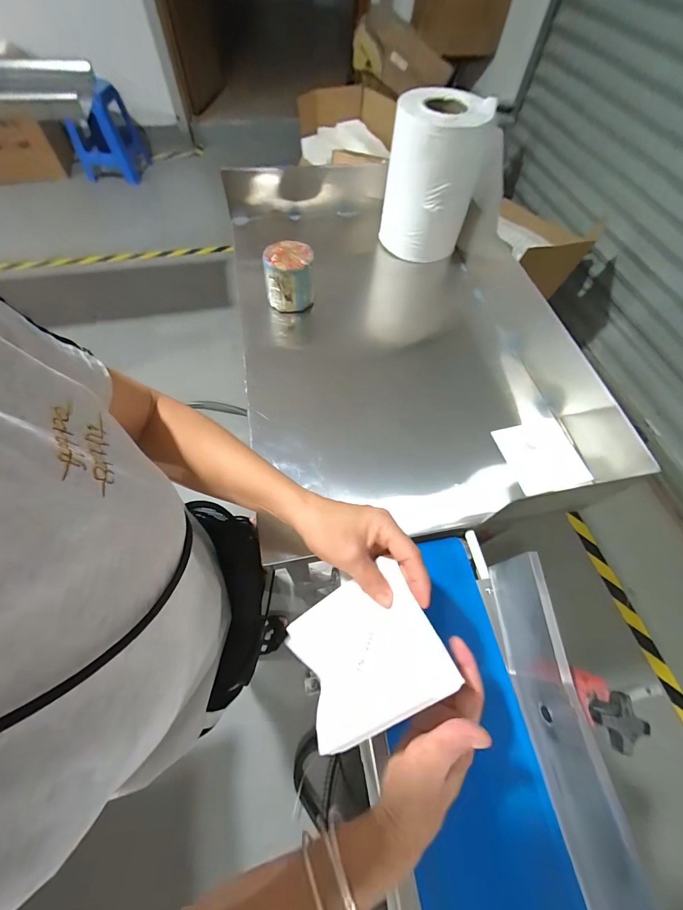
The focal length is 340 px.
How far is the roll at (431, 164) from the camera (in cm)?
68.5
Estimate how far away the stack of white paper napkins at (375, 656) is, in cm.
29.3
